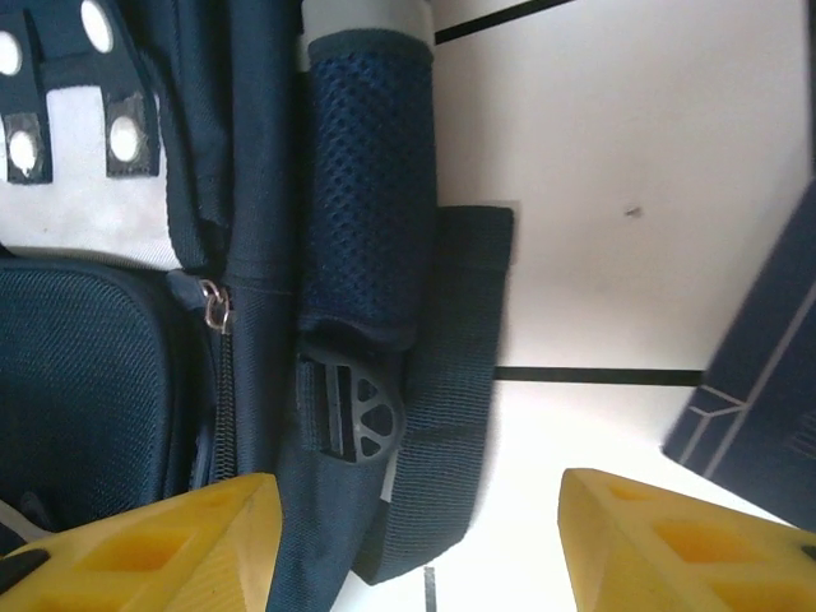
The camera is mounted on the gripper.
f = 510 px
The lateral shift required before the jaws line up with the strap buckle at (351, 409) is 16 millimeters left.
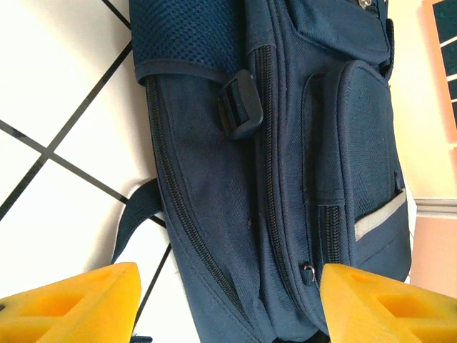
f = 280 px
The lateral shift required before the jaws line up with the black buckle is 5 millimeters right.
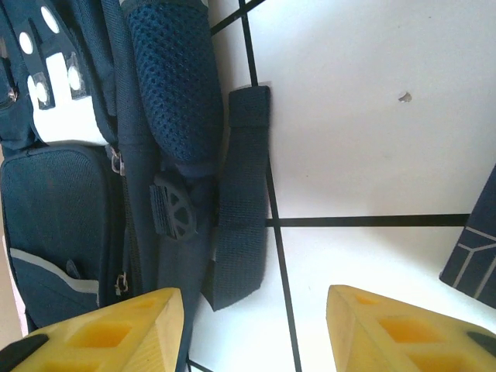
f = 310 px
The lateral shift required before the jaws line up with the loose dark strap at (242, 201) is 5 millimeters left.
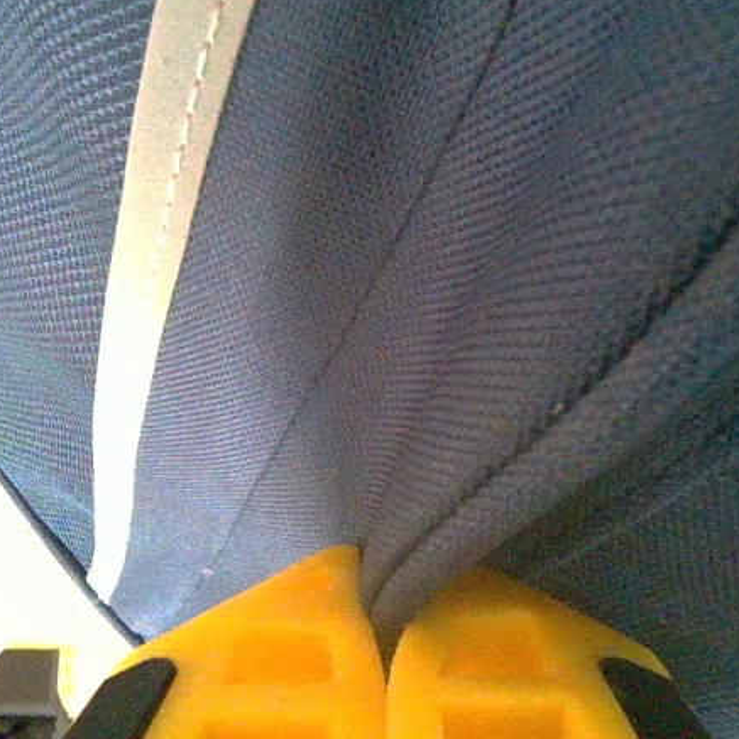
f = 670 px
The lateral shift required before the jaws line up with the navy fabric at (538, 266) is 13 millimeters right.
